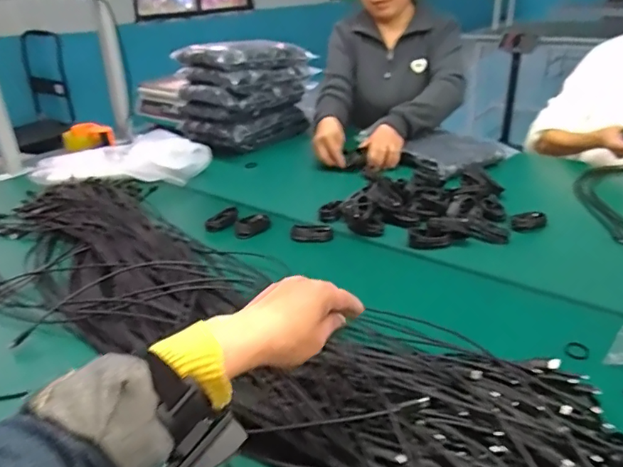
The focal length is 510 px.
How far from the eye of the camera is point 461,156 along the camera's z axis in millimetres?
1219

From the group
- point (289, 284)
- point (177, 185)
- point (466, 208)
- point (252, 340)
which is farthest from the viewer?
point (177, 185)

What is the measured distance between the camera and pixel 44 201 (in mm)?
993

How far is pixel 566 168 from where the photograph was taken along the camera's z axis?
118.9 centimetres

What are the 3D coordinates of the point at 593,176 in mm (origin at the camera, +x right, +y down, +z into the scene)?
(627, -126, 1126)

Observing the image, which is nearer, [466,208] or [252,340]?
[252,340]

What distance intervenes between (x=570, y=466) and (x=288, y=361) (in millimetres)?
266

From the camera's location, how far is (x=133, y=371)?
0.31 metres

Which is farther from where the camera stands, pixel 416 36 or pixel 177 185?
pixel 416 36

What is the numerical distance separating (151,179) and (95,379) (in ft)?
2.93

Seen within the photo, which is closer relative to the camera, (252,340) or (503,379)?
(252,340)

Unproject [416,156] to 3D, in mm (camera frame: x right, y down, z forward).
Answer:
(246, -181, 1186)

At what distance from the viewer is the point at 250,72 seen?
1.31 meters

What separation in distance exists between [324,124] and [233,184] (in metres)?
0.28

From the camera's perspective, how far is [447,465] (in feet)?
1.43

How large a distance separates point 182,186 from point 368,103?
0.65 meters

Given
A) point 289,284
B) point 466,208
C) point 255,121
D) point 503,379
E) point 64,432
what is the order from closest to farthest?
point 64,432 < point 289,284 < point 503,379 < point 466,208 < point 255,121

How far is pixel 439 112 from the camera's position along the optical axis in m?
1.35

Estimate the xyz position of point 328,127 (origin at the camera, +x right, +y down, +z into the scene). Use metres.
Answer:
(0.041, -0.262, 1.246)

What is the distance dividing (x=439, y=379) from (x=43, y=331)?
504 mm

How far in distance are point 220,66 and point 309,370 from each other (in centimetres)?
97.4

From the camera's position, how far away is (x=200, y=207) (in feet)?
3.65

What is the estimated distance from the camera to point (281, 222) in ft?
3.13
